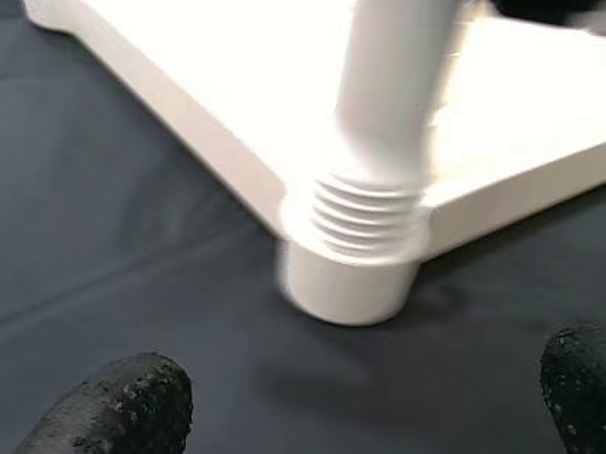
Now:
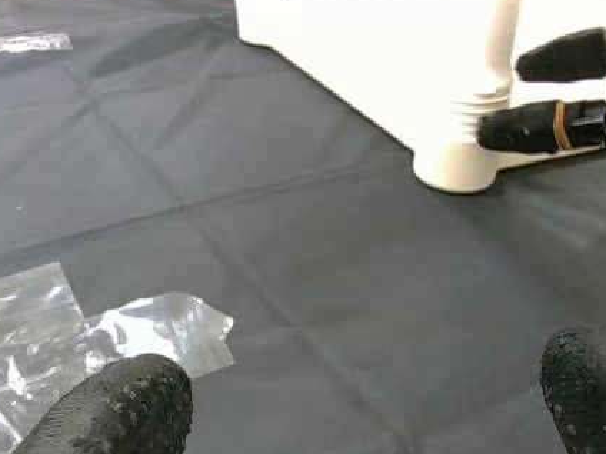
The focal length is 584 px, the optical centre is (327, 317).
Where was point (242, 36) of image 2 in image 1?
[29, 12]
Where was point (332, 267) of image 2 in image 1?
out of view
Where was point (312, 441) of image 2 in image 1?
out of view
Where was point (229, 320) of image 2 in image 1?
out of view
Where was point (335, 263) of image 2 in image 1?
hidden
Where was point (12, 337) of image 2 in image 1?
out of view
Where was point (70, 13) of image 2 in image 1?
out of view
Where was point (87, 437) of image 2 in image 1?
on the gripper
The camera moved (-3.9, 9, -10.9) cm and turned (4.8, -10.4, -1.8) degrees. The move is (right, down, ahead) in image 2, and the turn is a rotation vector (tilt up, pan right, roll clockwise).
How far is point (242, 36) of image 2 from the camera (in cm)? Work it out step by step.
In image 1: (29, 12)
Lens distortion: small
With the camera's turn undone = (29, 12) rotated by (-4.8, 10.4, 1.8) degrees = (169, 83)
Shift in x = 169 - 242 = -73 px
Pixels from centre = 169 - 327 = -158 px
Depth = (focal length · move right - pixels from centre · move ahead) / shift = (584 · (-3.9) - (-158) · (-10.9)) / (-73) = (-2277.6 - 1722.2) / (-73) = -3999.8 / (-73) = 54.8 cm
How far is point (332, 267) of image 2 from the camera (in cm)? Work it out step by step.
In image 1: out of view, so can't triangulate
Depth ≈ 30.9 cm
